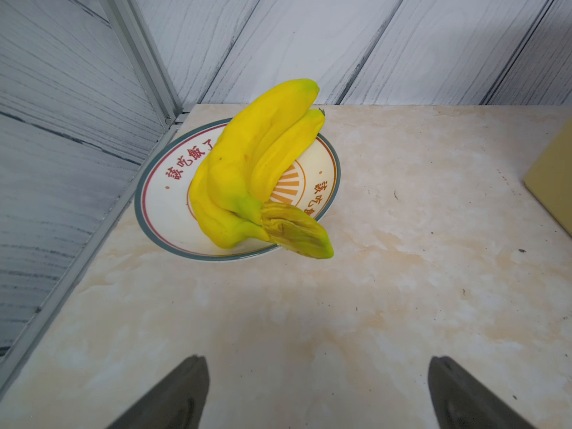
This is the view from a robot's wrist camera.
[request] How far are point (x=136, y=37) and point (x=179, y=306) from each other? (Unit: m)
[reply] 0.34
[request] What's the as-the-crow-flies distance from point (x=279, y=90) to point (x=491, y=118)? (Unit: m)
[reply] 0.30
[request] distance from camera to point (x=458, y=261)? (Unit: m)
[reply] 0.19
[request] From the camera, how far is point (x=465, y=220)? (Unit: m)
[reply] 0.22
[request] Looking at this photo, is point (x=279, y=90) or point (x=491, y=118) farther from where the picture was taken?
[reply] point (x=491, y=118)
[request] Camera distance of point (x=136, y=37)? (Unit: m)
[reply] 0.35
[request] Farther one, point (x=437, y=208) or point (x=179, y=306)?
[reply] point (x=437, y=208)
